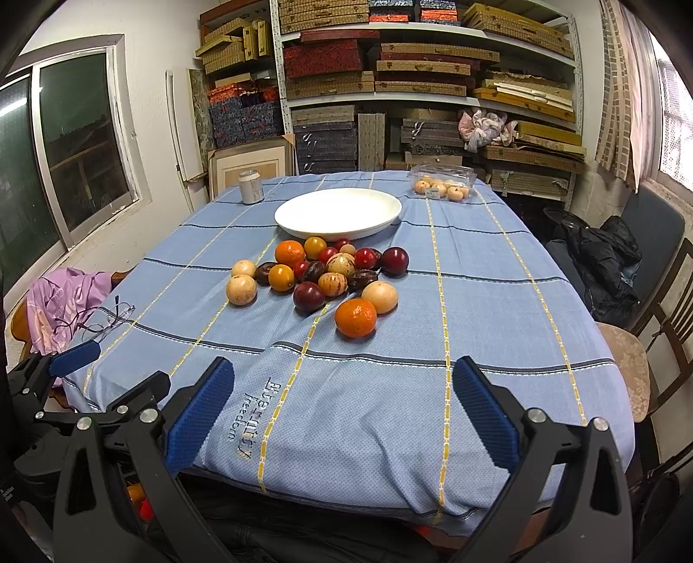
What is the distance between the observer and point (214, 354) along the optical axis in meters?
0.290

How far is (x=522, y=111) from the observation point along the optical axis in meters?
1.044

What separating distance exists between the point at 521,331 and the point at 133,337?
0.551m

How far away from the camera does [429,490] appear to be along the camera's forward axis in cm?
15.5

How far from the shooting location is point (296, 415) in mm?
222

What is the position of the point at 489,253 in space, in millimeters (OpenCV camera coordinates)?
(259, -56, 416)

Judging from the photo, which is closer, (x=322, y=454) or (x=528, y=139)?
(x=322, y=454)

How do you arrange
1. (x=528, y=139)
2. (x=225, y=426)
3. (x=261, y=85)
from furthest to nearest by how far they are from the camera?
(x=261, y=85) > (x=528, y=139) > (x=225, y=426)

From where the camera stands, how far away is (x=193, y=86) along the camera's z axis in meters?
1.231

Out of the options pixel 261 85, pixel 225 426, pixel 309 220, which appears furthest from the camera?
pixel 261 85

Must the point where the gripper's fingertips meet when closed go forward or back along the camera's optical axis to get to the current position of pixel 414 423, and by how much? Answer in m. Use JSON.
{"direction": "forward", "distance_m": 0.079}

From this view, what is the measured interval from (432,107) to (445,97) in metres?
0.140

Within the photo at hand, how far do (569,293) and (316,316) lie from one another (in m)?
0.385

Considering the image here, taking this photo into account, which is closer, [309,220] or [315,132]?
[309,220]

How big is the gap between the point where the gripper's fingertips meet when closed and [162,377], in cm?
11.9

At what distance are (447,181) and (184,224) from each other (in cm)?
71.5

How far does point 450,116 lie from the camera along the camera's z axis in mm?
1286

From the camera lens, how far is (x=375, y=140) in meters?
1.443

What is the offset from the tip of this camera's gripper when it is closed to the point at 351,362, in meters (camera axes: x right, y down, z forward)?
(0.008, 0.045, 0.143)

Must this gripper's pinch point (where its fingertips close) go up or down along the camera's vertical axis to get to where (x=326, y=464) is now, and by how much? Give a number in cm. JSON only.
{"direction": "down", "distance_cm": 11.1}

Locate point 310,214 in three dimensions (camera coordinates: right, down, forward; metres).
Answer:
(-0.072, -0.160, 0.582)

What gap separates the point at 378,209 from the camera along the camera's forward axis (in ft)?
1.860

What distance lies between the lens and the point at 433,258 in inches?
16.52

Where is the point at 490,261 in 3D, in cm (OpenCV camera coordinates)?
(24.8, -3.9, 39.8)

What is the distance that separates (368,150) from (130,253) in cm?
154.9

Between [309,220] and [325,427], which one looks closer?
[325,427]

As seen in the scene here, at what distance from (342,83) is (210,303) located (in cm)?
146.3
